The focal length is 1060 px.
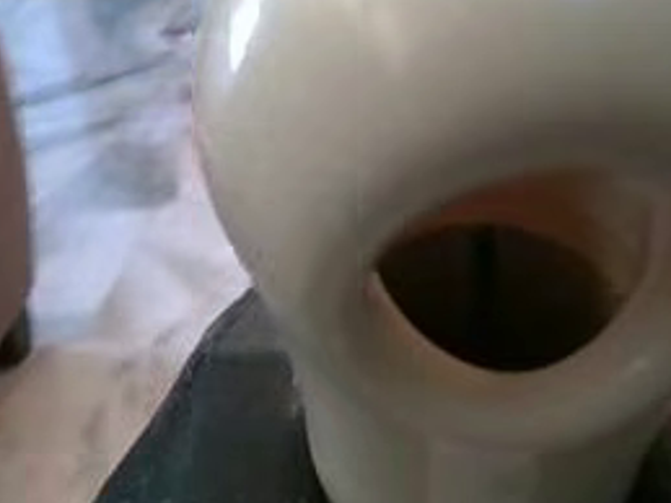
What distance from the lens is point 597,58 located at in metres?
0.054

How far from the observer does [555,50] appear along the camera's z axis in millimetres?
53

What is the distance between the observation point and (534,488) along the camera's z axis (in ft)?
0.195

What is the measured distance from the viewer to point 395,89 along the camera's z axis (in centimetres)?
5.6

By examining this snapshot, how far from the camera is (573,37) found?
2.09 inches

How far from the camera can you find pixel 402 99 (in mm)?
56

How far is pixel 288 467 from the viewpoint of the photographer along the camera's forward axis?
2.75 inches
